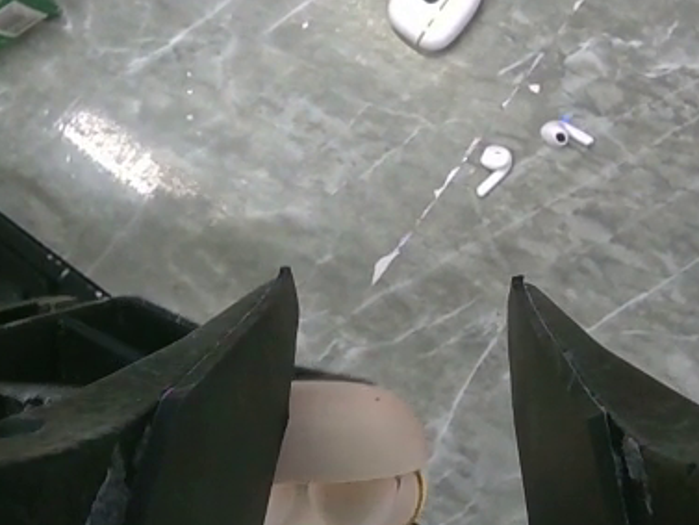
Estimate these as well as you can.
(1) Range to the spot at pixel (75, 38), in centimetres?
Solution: About 45 cm.
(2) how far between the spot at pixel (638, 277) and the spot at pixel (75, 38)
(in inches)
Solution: About 15 in.
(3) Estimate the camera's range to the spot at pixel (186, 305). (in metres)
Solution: About 0.46 m.
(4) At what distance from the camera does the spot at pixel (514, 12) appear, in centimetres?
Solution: About 42 cm.
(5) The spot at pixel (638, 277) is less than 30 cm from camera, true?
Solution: No.
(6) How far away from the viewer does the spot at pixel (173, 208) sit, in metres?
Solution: About 0.46 m.
